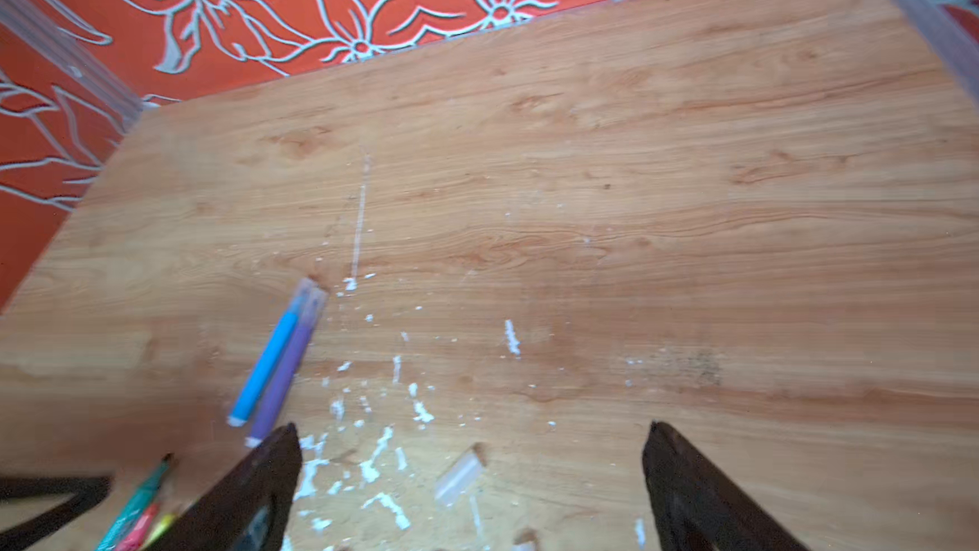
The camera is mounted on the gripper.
<question>with the blue pen at pixel 273,352 stationary, does the gripper need to move left to line up with it?</question>
<answer>Yes.</answer>
<question>Must the green pen at pixel 142,499 travel right to line up horizontally with the gripper, which stays where it is?</question>
<answer>Yes.</answer>
<question>Ignoring horizontal offset, is the blue pen at pixel 273,352 down or up from the green pen at pixel 142,499 in the frame?</question>
<answer>up</answer>
<question>If the gripper travels 47 cm the way it's pointing, do its fingertips pass the point level with the blue pen at pixel 273,352?</question>
<answer>Yes.</answer>
